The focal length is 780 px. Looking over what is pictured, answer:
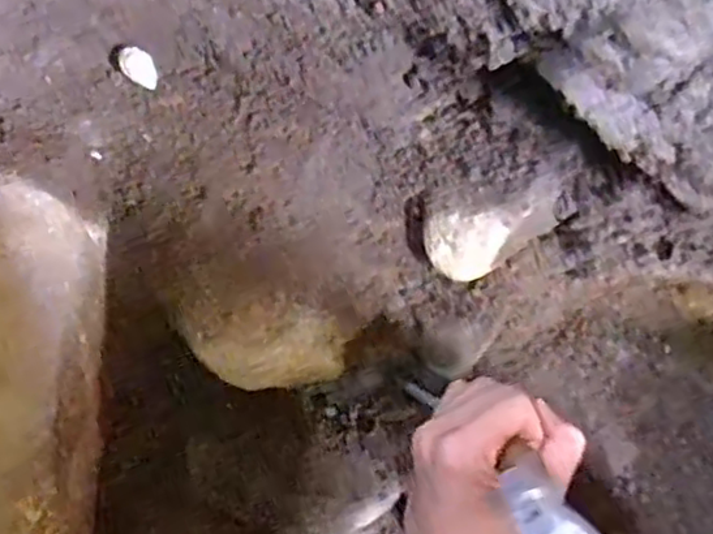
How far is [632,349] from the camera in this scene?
0.580 meters

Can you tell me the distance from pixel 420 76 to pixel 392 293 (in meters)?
0.137

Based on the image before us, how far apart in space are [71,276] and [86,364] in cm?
5.6

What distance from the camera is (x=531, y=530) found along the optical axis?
1.163ft

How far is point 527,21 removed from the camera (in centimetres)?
38.1

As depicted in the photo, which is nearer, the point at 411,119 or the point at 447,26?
the point at 447,26

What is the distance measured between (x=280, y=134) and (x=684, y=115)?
0.225 metres

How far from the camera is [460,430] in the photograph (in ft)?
1.368

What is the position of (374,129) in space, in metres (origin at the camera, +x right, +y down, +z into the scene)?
(0.009, -0.087, 0.489)

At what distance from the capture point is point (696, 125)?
38.4cm

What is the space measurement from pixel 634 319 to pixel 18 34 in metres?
0.462

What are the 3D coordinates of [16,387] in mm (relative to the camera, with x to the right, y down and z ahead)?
(-163, 58, 356)

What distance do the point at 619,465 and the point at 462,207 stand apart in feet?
0.718

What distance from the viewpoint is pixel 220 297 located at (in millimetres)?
465

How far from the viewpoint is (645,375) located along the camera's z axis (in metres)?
0.578

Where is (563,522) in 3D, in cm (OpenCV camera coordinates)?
(8.3, 10.5, 34.8)

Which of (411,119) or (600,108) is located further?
(411,119)

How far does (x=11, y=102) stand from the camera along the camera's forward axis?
18.32 inches

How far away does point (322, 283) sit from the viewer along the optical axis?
474 mm

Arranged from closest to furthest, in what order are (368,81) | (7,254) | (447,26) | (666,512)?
(7,254)
(447,26)
(368,81)
(666,512)

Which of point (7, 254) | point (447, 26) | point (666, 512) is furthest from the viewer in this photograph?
point (666, 512)

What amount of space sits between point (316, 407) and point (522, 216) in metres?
0.217

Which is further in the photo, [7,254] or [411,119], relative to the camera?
[411,119]
